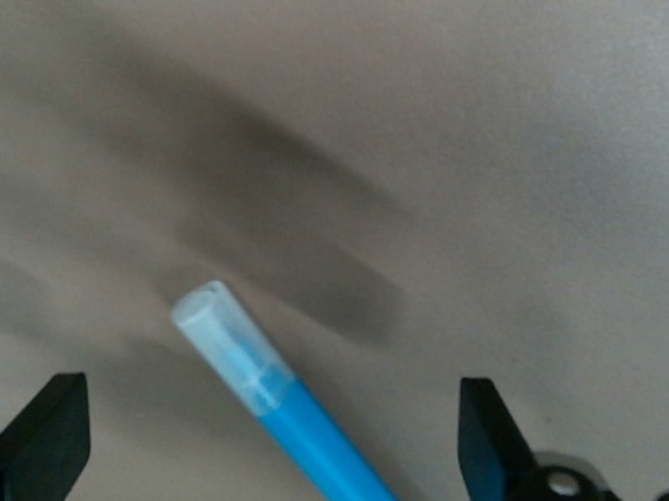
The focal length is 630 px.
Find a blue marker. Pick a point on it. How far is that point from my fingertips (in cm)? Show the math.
Where the fingertips would meet: pixel (281, 392), depth ~ 16.4 cm
Blue marker: pixel (209, 314), depth ~ 16.2 cm
Ahead = object depth - fingertip depth = 16.2 - 16.4 = -0.2 cm
Right of the fingertips ~ -1.9 cm
Down from the fingertips ~ -2.1 cm
Straight-line distance = sqrt(ahead**2 + right**2 + down**2) = sqrt((-0.2)**2 + (-1.9)**2 + (-2.1)**2) = 2.8 cm
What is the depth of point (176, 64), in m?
0.141
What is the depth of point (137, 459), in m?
0.191
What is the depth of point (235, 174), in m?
0.152
